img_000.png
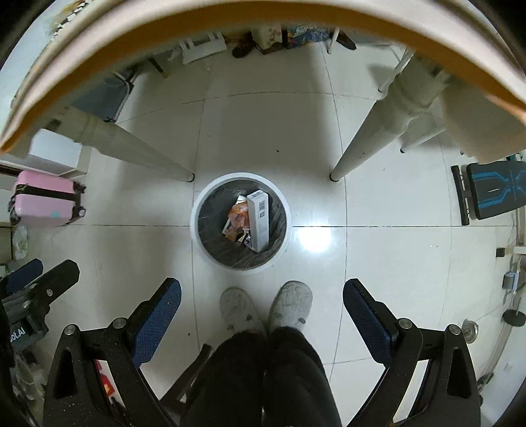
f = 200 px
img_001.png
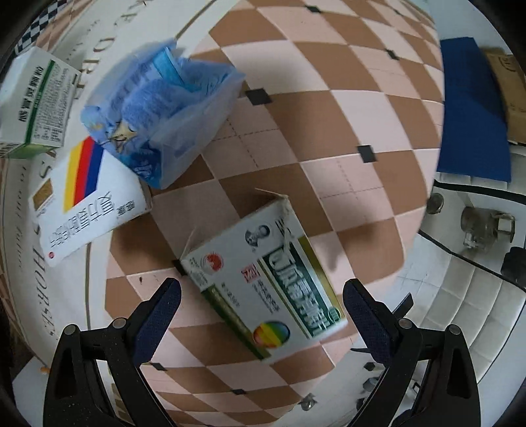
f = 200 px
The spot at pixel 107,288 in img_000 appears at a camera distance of 623 mm.
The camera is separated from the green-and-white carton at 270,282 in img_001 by 113 mm.
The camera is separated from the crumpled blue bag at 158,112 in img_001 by 89 mm.
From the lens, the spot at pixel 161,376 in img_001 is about 149 mm away.
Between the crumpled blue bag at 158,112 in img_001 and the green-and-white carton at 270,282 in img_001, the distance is 117 mm.
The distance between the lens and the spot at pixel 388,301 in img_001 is 543 mm.
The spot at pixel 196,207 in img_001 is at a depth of 123 mm.
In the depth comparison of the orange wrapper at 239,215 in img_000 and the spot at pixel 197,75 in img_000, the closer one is the orange wrapper at 239,215 in img_000.
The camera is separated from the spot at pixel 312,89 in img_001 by 115 mm.
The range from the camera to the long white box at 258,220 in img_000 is 462 mm.
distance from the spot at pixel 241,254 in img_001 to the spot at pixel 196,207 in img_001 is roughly 43 mm
